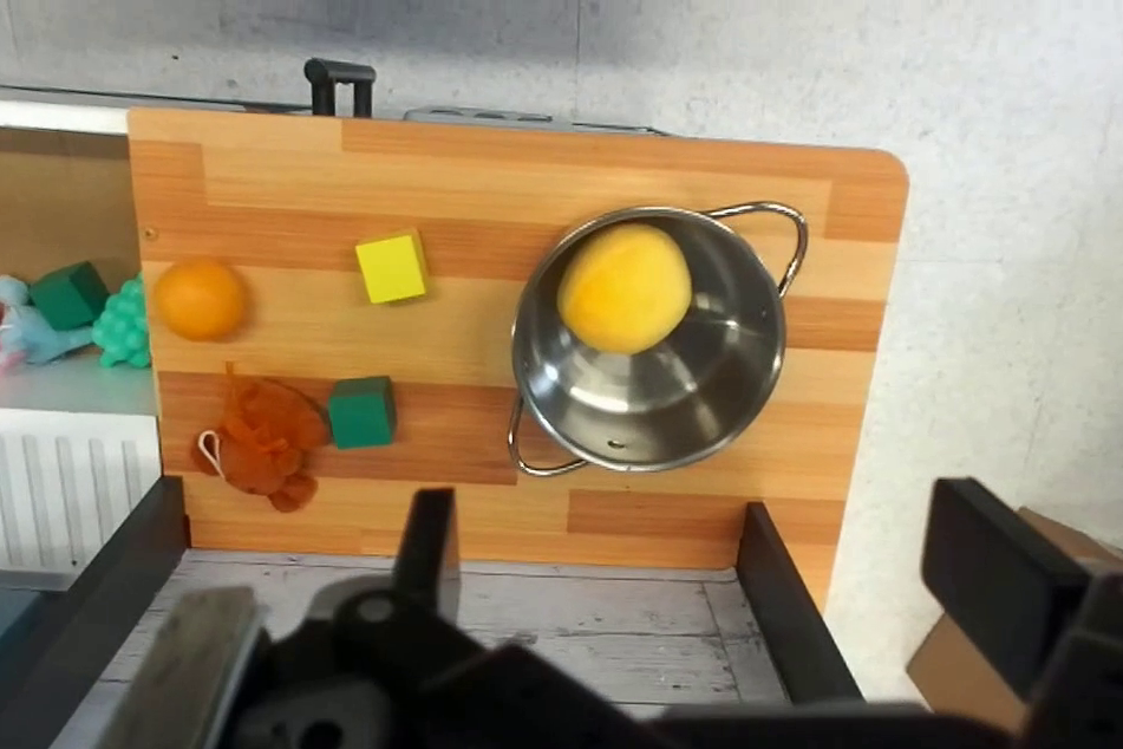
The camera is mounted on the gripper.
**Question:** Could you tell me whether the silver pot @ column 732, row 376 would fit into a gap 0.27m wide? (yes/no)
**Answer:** Yes

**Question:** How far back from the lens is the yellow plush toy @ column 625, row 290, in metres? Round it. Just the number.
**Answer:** 0.41

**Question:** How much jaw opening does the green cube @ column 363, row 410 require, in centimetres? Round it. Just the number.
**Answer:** 3

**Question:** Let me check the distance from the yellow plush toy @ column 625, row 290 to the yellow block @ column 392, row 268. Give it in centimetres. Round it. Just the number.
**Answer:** 11

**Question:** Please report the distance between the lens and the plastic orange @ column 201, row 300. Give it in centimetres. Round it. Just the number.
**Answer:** 42

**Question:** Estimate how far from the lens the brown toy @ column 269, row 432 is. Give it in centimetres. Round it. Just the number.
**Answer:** 45

